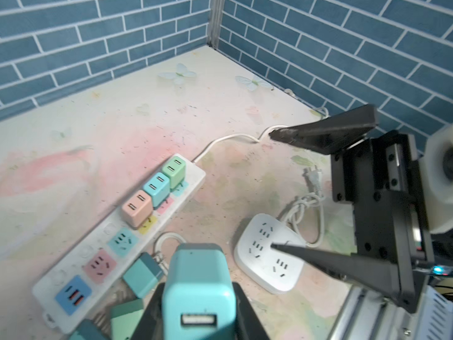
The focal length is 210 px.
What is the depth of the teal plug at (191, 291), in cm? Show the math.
Actual size ≈ 2.5 cm
Edge pixels: (163, 291), (234, 291)
Apparent size = 234 - 163 = 71 px
Depth = focal length · actual size / apparent size = 210 · 2.5 / 71 = 7.4 cm
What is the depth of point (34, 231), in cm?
34.9
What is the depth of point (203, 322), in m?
0.073
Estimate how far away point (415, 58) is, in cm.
47.5
